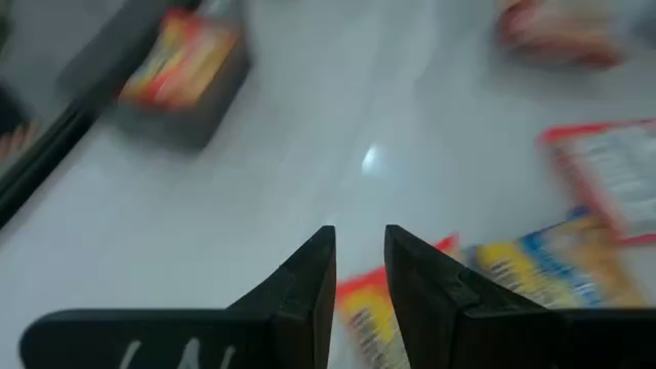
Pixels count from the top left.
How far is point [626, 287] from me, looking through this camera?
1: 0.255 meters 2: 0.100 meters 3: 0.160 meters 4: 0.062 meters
1
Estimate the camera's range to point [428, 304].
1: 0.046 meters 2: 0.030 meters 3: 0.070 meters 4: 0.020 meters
3
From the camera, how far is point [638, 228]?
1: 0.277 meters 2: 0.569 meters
1
